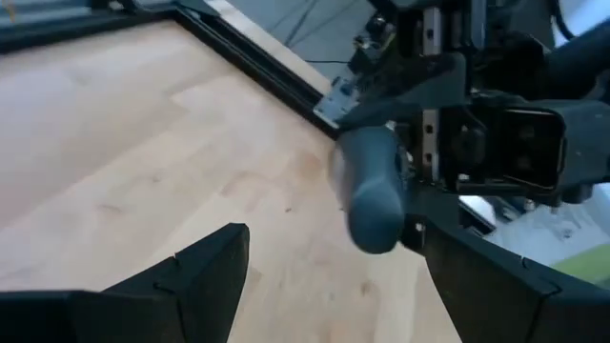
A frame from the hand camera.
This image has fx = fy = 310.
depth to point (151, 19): 46.7 centimeters
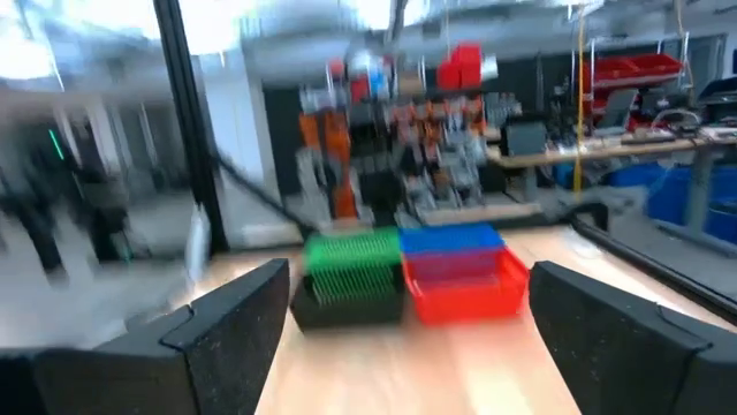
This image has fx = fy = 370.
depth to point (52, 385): 3.7 centimeters
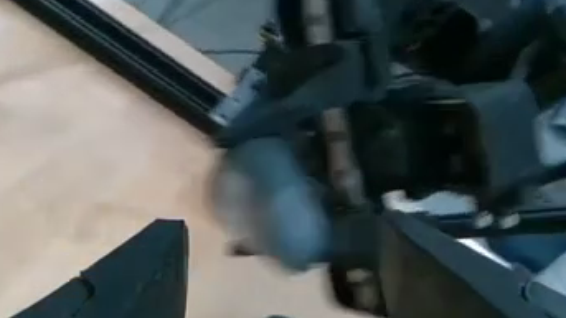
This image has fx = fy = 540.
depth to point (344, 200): 28.2 centimeters
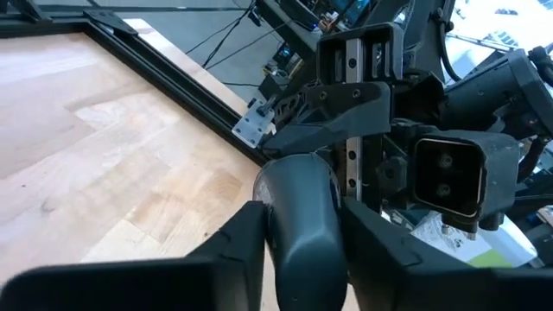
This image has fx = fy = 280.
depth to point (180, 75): 49.8 centimeters
